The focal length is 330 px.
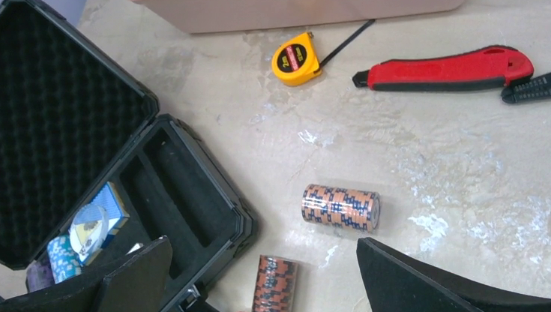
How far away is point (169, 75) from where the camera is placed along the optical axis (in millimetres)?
527

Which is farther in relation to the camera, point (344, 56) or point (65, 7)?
point (65, 7)

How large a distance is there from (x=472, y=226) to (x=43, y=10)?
514 millimetres

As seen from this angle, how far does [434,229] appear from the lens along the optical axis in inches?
11.85

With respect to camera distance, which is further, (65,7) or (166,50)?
(65,7)

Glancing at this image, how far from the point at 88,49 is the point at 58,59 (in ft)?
0.150

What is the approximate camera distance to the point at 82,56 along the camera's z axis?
406mm

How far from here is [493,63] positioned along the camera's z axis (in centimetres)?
29.8

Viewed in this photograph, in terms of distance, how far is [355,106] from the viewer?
1.211 feet

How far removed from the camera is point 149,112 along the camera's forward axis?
1.425 feet

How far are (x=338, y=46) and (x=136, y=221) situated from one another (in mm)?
329

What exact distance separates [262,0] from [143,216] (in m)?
0.299

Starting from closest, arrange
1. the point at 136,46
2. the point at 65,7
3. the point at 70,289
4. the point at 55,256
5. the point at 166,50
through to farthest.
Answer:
1. the point at 70,289
2. the point at 55,256
3. the point at 166,50
4. the point at 136,46
5. the point at 65,7

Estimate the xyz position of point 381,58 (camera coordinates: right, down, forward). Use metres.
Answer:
(0.120, -0.111, 0.372)

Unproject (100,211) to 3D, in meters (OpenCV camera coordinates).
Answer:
(-0.227, 0.071, 0.412)

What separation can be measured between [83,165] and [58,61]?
0.467 feet

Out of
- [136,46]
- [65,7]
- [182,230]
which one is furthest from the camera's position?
[65,7]

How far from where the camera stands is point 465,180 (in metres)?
0.301

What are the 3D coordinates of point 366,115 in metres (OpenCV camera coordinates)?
(0.100, -0.045, 0.360)

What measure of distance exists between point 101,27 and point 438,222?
0.711 metres

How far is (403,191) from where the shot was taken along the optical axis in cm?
32.2

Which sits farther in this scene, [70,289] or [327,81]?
[327,81]

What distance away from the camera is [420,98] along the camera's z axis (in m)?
0.340
